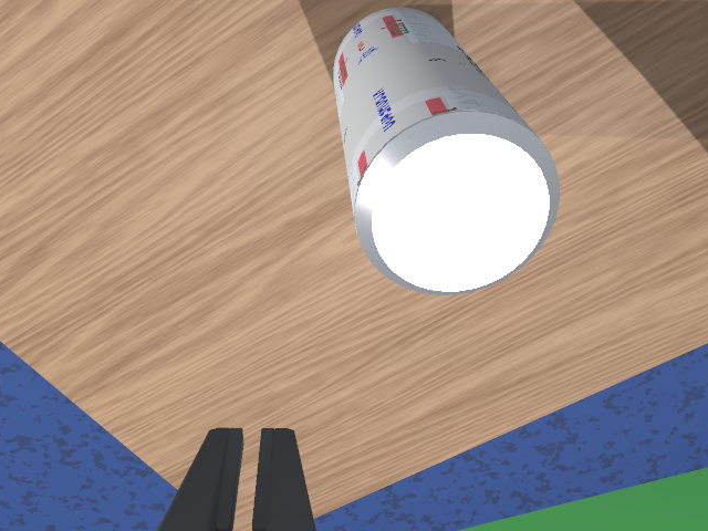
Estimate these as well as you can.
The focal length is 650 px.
### How far off is the surface at (391, 395) from whoever took this picture?
38 centimeters

### The surface at (562, 284) and the can located at (437, 158): which is further from the camera?
the surface at (562, 284)

### The surface at (664, 270) is how far from the camera?
34 centimeters

### Does the surface at (408, 152) fall at a range of less than 10 centimeters from the camera? (yes/no)
no

### the depth at the surface at (594, 258)?
34 centimeters

### how far away is the surface at (71, 403) from the camera in this shot
37 centimeters

